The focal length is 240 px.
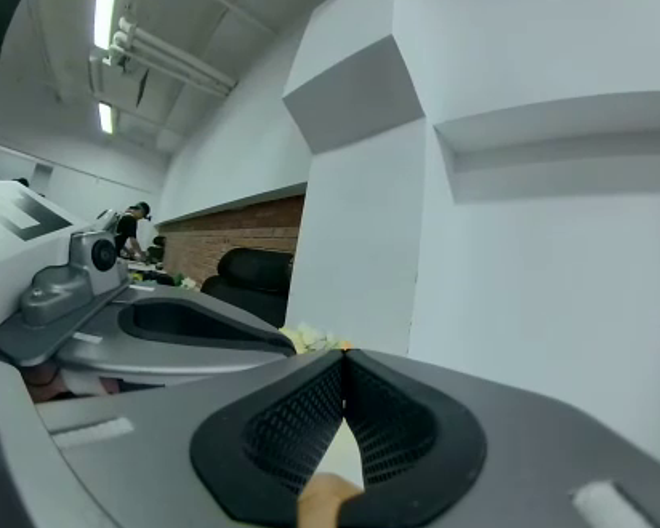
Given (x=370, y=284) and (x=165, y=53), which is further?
(x=165, y=53)

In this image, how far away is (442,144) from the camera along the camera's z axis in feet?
1.79

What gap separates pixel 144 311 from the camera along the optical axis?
11.6 centimetres

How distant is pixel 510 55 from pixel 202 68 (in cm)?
269.8

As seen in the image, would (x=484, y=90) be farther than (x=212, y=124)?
No

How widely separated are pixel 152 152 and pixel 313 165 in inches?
187.60

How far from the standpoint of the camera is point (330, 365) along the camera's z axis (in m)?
0.10

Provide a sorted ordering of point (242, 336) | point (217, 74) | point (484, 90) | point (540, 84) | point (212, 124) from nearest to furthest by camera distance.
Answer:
point (242, 336)
point (540, 84)
point (484, 90)
point (217, 74)
point (212, 124)

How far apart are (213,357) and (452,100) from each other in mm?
644

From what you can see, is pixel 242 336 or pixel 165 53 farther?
pixel 165 53

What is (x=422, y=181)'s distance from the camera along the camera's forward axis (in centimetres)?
47.2

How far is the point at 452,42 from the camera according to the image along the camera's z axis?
0.44m

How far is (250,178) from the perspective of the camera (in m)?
1.21

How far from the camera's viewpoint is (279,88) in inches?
48.81

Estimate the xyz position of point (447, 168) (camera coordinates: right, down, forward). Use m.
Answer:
(0.312, -0.247, 0.563)

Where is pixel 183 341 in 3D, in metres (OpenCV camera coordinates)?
(-0.066, 0.036, 0.100)

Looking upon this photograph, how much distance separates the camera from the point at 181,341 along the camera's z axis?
100mm

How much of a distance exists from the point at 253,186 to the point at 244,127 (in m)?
0.69

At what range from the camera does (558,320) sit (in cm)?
39.6

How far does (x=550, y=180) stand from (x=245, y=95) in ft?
7.10

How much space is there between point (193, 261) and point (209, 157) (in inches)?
40.49

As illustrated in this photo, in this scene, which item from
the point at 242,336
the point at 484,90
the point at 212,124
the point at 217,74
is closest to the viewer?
the point at 242,336

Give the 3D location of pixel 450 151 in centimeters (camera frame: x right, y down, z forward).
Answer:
(34.1, -31.1, 58.2)
